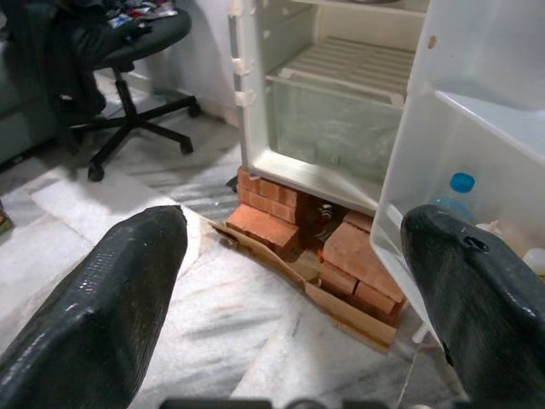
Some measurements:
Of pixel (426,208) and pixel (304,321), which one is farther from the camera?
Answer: pixel (304,321)
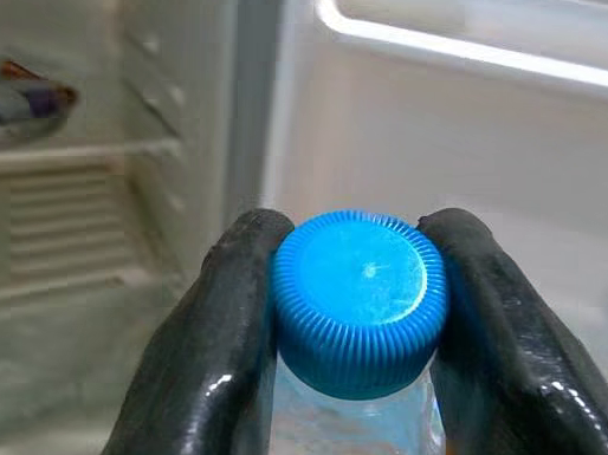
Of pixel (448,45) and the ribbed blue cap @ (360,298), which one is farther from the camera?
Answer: pixel (448,45)
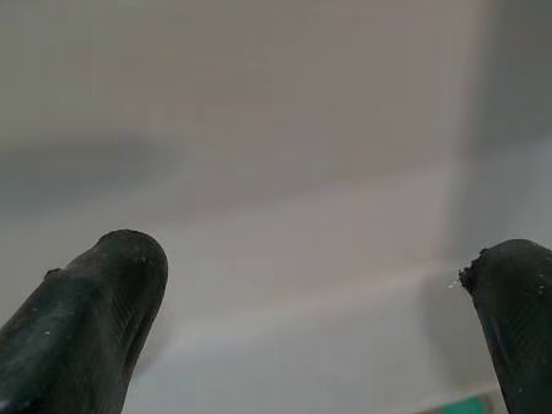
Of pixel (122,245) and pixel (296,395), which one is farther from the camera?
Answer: pixel (296,395)
